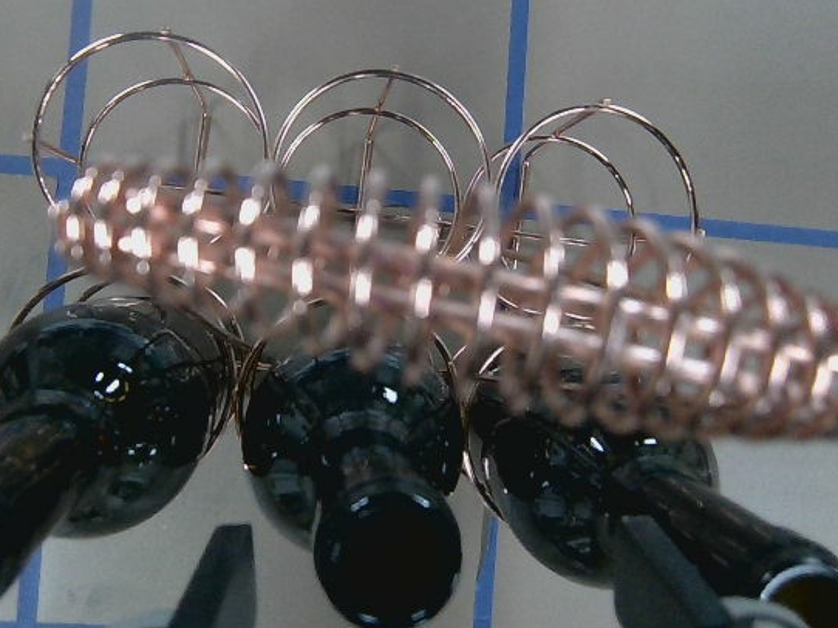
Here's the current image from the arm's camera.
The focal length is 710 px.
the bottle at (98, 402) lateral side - Left
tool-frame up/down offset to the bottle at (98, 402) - 25 millimetres up
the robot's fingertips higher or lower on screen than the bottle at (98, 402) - Lower
